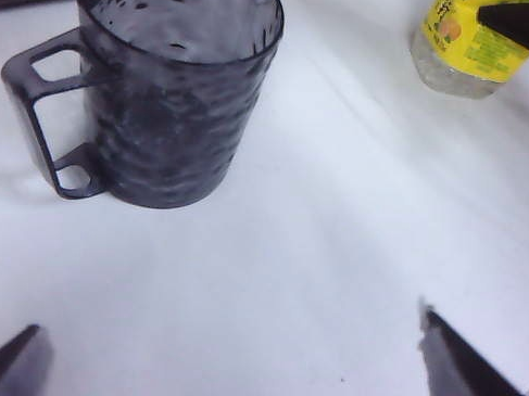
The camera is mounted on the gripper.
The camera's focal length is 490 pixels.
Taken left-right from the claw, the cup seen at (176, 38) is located 37 millimetres to the left.
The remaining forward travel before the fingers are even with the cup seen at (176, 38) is 141 millimetres.
